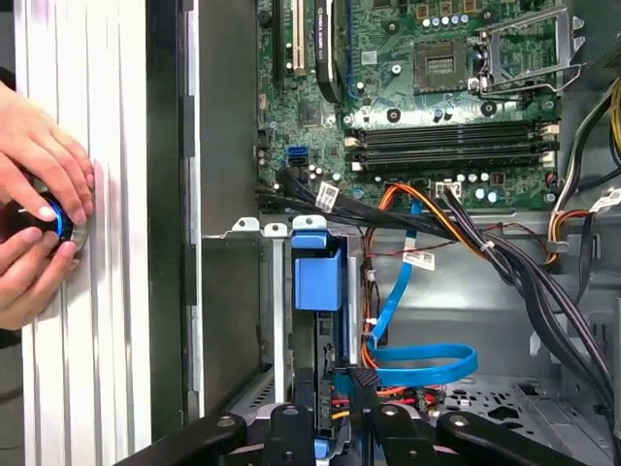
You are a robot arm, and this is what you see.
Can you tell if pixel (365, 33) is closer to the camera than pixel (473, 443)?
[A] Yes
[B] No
B
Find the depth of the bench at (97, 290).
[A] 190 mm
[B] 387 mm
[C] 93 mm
B
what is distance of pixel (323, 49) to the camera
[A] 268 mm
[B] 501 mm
A
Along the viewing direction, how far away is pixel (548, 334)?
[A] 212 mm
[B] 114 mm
A
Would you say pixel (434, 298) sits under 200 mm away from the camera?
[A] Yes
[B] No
B
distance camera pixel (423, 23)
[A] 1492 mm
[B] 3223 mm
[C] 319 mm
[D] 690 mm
C
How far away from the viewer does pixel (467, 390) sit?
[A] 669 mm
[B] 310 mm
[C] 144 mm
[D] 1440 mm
B
